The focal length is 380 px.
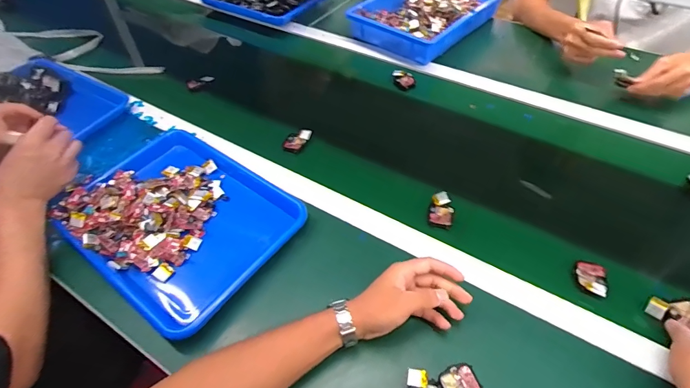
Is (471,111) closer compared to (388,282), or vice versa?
(388,282)

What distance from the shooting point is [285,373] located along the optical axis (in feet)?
1.36

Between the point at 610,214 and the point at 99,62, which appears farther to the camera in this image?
the point at 99,62

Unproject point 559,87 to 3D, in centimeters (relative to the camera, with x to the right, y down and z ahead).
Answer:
(47.3, -23.5, 84.4)

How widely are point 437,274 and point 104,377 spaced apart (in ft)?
1.76

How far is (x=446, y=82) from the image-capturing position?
78.0 centimetres

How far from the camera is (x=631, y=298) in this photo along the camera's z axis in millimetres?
507

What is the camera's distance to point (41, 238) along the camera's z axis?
0.55 metres

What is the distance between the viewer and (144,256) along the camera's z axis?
53.6cm

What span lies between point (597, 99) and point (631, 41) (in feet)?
0.82

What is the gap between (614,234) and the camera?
895 mm

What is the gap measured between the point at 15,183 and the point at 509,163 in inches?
45.75

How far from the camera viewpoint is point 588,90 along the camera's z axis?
2.719 ft

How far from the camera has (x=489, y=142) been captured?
122.6cm

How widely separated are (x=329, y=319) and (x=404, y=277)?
0.325 ft

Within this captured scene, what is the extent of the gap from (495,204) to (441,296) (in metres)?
0.89

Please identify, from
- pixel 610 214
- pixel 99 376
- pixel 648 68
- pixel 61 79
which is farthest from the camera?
pixel 610 214

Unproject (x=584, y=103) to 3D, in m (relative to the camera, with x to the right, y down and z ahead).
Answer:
(0.514, -0.195, 0.820)

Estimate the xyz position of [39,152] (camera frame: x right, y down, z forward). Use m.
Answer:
(-0.415, -0.056, 0.520)

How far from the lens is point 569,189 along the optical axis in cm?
102.4

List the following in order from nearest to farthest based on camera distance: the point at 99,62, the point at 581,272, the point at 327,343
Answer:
the point at 327,343 < the point at 581,272 < the point at 99,62

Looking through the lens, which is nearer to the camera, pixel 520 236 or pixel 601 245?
pixel 520 236

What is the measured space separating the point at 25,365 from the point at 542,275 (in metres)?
0.69
